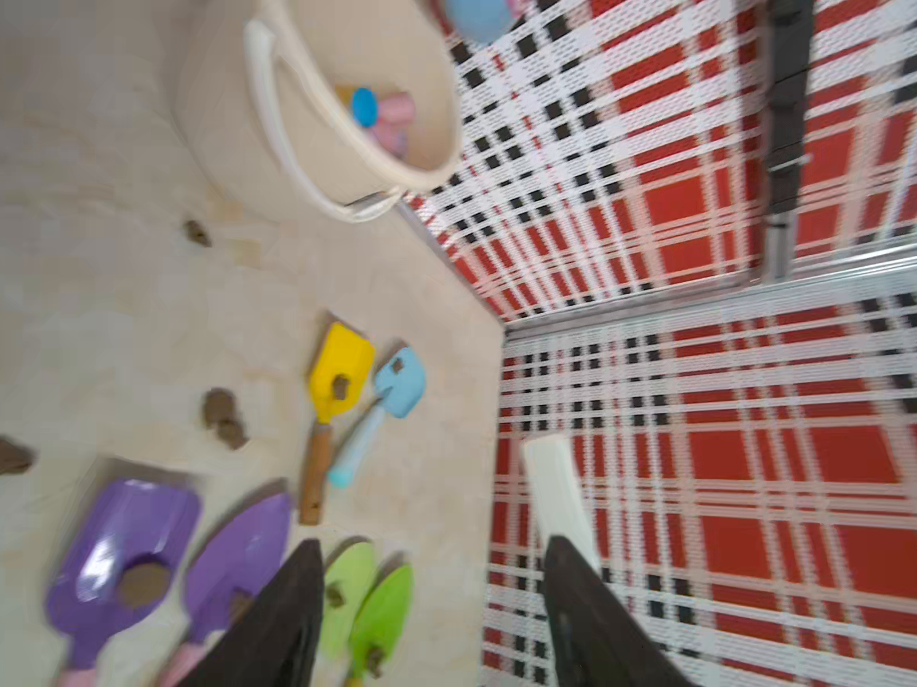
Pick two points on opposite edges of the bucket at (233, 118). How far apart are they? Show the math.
Real size: about 24.7 cm
Edges: (175, 111), (459, 111)
Size in the image = 459 - 175 = 284 px
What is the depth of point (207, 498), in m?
0.314
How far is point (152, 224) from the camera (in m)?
0.312
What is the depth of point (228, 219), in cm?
36.6
